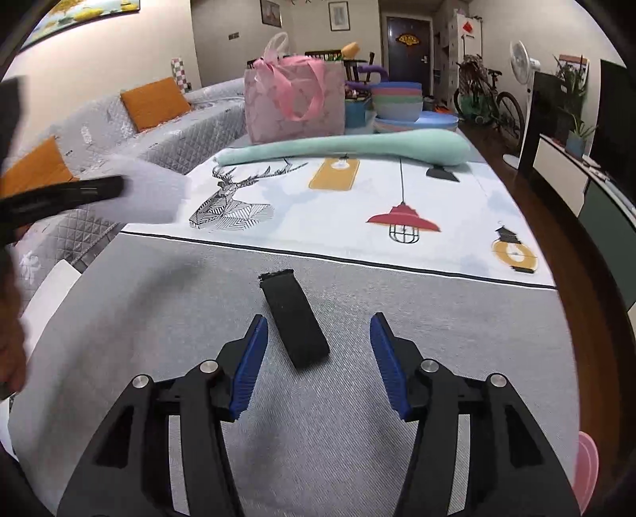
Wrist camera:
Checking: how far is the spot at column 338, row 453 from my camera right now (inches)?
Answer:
About 4.2 in from the camera.
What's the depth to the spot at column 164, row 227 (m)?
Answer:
0.292 m, roughly.
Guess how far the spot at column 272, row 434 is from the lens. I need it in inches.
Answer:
It's roughly 4.6 in from the lens.
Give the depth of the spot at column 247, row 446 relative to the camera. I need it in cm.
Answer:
Roughly 11.1 cm from the viewpoint.
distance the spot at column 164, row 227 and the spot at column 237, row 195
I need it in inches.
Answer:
Estimated: 4.6 in.
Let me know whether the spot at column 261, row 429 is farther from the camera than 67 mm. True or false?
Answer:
True
